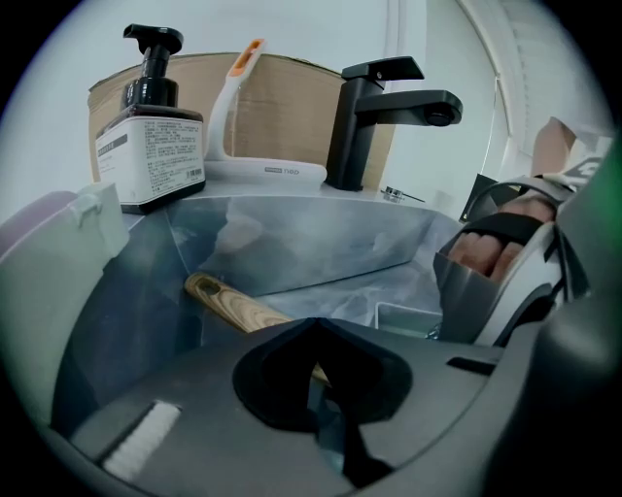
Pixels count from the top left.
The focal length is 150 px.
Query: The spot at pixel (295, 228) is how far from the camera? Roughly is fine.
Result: 146 mm
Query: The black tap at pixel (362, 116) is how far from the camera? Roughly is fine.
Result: 140 mm
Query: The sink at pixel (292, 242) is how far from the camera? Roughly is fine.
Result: 154 mm
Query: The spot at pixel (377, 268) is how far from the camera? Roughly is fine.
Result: 259 mm
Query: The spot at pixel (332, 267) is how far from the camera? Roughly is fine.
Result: 205 mm
